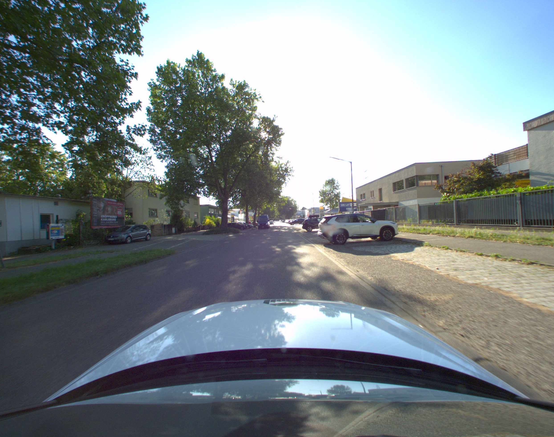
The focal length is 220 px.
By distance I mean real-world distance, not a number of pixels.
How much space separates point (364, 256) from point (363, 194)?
4123 centimetres

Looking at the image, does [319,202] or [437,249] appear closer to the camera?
[437,249]

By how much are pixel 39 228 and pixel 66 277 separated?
14.9 metres

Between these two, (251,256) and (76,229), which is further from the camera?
(76,229)

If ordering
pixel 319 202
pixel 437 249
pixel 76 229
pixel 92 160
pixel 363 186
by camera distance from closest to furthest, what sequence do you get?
pixel 437 249, pixel 92 160, pixel 76 229, pixel 363 186, pixel 319 202

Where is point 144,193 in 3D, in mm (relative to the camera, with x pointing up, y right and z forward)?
(3674, -19736, 32267)

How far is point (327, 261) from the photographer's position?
714 cm

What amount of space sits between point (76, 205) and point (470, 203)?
30.1 meters

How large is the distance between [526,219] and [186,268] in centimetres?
1725

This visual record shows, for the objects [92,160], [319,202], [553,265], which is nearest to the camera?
[553,265]

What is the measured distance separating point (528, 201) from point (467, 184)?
638cm

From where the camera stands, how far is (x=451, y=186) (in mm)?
16724

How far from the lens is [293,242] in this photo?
44.5 ft

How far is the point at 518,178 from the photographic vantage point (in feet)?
62.7

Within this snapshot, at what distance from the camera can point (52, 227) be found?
14868 millimetres

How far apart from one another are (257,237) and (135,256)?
10.3 m

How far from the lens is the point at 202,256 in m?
8.78

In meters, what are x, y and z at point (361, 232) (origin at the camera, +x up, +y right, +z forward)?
(-0.77, 4.79, 12.17)

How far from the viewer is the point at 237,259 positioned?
25.4ft

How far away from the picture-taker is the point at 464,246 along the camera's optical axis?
787 centimetres

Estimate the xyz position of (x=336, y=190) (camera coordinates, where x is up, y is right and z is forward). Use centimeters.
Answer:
(933, 2007, 7249)

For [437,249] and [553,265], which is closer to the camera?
[553,265]

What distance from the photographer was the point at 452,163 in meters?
27.4
